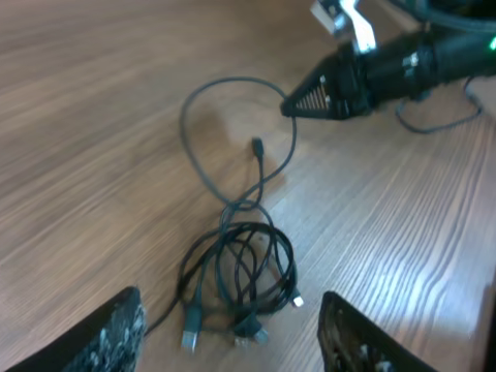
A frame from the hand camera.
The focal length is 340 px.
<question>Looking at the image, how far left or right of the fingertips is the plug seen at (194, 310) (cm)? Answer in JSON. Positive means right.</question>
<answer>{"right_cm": -3.4}</answer>
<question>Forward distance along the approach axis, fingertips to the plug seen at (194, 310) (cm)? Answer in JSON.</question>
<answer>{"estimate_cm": 14.2}</answer>
